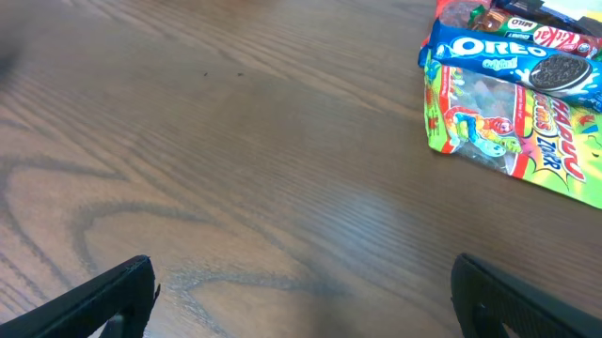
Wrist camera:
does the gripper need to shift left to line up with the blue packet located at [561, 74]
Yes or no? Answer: no
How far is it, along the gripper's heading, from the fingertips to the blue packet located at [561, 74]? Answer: Along the tool axis, the blue packet located at [561, 74] sits beyond the tool tip by 9.4 in.
